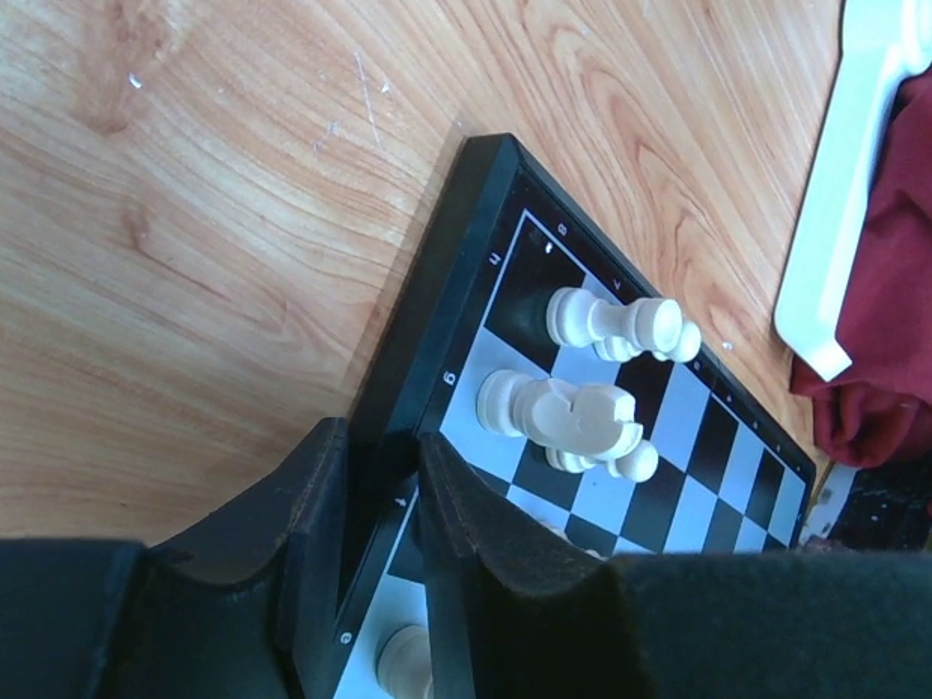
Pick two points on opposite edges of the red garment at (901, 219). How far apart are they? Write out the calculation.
Real size ≈ 19.6 cm
Endpoints: (901, 88), (901, 458)
Apparent size = 458 − 88 = 370 px
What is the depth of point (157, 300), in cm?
12.6
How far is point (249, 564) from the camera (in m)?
0.071
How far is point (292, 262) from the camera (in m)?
0.144
